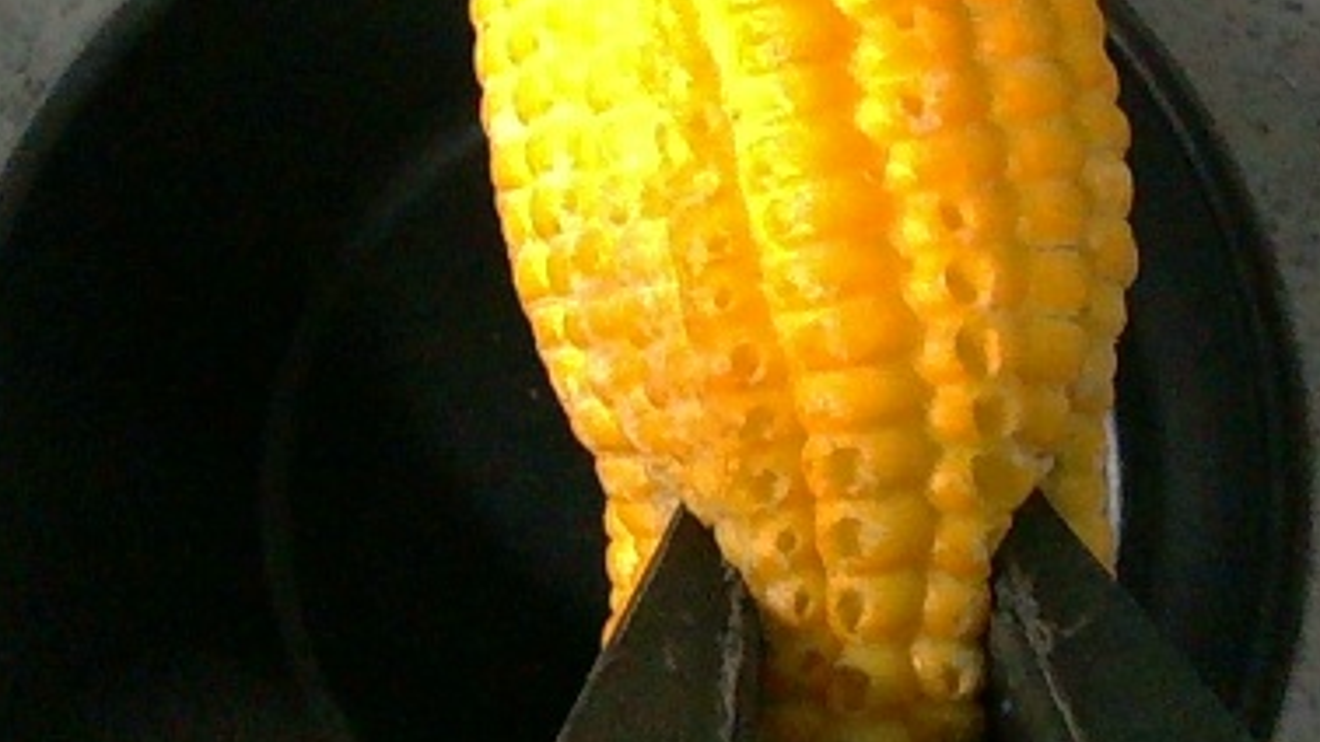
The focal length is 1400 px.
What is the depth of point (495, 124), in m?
0.100
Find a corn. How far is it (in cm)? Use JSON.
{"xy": [807, 134], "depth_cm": 8.5}
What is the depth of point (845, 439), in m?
0.082
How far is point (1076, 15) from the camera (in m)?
0.094
